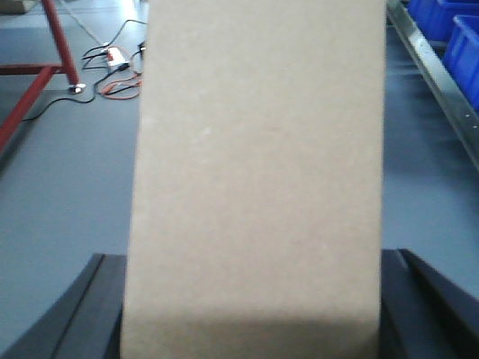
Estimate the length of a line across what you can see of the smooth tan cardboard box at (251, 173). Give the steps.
Actual span: about 4.4 cm
Opposite edges: (134, 171), (382, 177)
Span in pixels = sqrt((382 - 134)^2 + (177 - 171)^2) = 248 px
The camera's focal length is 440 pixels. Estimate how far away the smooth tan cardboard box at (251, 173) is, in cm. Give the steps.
Distance = focal length * actual span / span in pixels = 440 * 4.4 / 248 = 7.8 cm
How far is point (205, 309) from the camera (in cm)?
7.6
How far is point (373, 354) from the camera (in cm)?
7.8
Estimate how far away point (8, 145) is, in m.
1.913
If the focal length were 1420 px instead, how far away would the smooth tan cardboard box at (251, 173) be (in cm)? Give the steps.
Distance = focal length * actual span / span in pixels = 1420 * 4.4 / 248 = 25.2 cm
